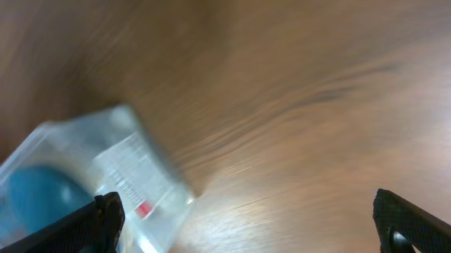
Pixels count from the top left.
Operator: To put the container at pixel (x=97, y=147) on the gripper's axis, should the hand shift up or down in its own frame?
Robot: down
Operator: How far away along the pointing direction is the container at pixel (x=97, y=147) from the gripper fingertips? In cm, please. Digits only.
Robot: 14.4
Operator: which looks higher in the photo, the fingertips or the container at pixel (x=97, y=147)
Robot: the container at pixel (x=97, y=147)
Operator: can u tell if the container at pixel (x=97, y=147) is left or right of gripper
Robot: left
